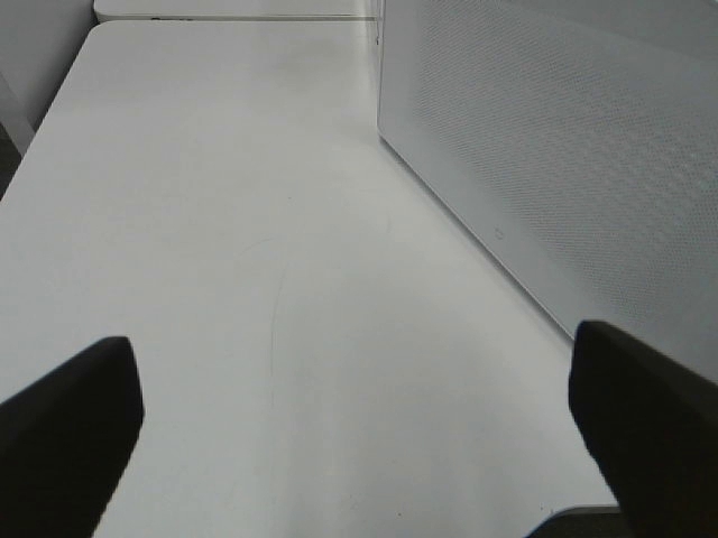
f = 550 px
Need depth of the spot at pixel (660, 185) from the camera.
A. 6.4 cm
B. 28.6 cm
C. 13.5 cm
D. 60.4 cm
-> B. 28.6 cm
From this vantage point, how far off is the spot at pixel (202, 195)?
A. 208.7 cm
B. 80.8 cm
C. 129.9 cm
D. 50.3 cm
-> D. 50.3 cm
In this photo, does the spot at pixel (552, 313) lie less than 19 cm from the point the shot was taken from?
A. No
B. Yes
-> A. No
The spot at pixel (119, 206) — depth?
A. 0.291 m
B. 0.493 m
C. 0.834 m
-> B. 0.493 m
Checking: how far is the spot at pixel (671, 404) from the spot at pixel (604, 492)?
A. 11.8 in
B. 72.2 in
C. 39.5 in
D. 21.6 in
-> A. 11.8 in
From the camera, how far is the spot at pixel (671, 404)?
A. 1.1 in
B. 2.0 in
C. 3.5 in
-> C. 3.5 in
